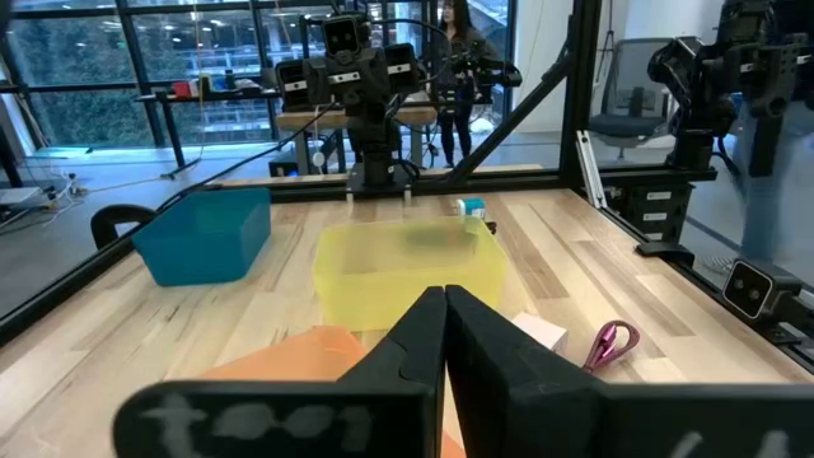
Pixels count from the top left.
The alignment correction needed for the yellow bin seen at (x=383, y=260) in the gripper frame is 44 mm to the left and 146 mm down.
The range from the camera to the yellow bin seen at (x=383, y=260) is 501 mm.
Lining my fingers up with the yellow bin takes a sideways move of 44 mm to the left.
